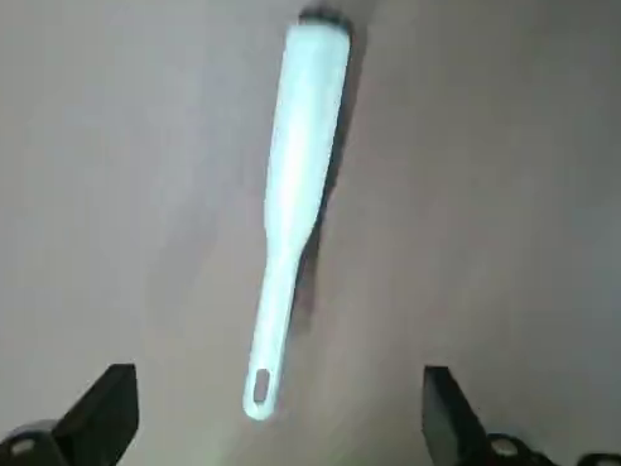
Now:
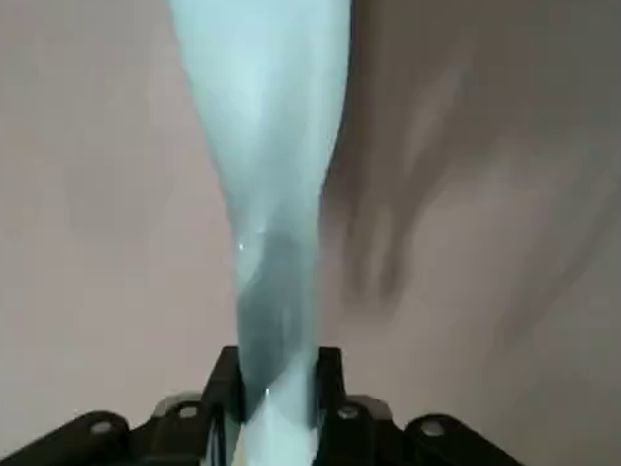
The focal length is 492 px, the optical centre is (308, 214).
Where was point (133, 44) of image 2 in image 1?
[194, 150]
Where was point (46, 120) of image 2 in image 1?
[138, 186]
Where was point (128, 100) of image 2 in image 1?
[187, 176]
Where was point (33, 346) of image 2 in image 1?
[95, 334]
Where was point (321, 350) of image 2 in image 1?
on the gripper
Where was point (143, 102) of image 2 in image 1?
[195, 178]
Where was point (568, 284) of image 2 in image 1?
[416, 272]
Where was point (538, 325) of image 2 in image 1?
[404, 297]
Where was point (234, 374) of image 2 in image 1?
on the gripper
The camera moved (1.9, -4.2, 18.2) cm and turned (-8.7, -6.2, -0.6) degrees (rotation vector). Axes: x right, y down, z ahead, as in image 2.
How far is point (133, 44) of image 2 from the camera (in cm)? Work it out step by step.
Same point in image 1: (194, 150)
Lens distortion: small
With the camera's turn undone = (194, 150) rotated by (8.7, 6.2, 0.6) degrees = (247, 73)
Parallax in x = 247 - 133 = 114 px
Pixels from centre = 247 - 308 = -61 px
Depth = (focal length * move right - pixels from centre * move ahead) / parallax = (492 * 1.9 - (-61) * 18.2) / 114 = (934.8 - (-1110.2)) / 114 = 2045 / 114 = 17.9 cm
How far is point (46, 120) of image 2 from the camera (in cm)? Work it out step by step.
Same point in image 1: (138, 186)
Lens distortion: small
With the camera's turn undone = (138, 186) rotated by (8.7, 6.2, 0.6) degrees = (194, 110)
Parallax in x = 194 - 46 = 148 px
Pixels from centre = 194 - 308 = -114 px
Depth = (focal length * move right - pixels from centre * move ahead) / parallax = (492 * 1.9 - (-114) * 18.2) / 148 = (934.8 - (-2074.8)) / 148 = 3009.6 / 148 = 20.3 cm
